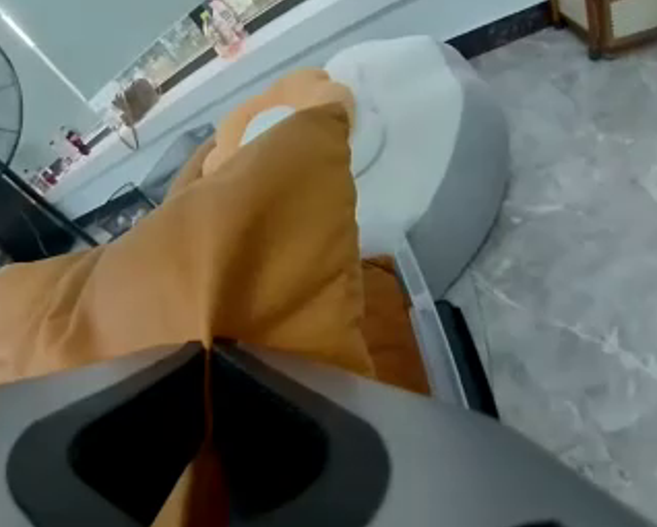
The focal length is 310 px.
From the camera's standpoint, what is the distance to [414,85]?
1.875 ft

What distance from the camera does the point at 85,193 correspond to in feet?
4.842

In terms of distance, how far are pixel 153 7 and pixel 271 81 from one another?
0.618m

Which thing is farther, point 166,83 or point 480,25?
point 166,83

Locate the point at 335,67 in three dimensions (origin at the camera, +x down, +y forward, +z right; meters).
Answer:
(-0.509, 0.744, 0.049)

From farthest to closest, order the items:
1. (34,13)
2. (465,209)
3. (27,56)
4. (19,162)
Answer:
(19,162) → (27,56) → (34,13) → (465,209)

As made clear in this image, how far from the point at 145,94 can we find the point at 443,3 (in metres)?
1.290

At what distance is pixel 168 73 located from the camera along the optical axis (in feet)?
3.783

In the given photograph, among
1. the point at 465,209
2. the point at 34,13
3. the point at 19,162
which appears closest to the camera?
the point at 465,209

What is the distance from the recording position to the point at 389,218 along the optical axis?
481 millimetres

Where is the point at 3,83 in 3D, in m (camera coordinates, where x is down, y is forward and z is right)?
(-0.582, 0.556, -1.090)

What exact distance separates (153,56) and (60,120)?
803 millimetres

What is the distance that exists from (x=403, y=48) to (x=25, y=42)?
1.770m

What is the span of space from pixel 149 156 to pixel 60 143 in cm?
75.5

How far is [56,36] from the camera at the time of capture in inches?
32.28

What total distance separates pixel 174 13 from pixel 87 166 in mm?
988

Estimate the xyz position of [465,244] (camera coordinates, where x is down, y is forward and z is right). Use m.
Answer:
(-0.025, 0.555, 0.234)

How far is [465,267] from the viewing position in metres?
0.585

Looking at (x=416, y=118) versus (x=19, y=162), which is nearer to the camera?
(x=416, y=118)

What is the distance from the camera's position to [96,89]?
1104 millimetres

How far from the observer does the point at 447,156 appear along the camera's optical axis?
1.627 feet

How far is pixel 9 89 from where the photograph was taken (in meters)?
0.582

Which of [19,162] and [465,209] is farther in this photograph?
[19,162]
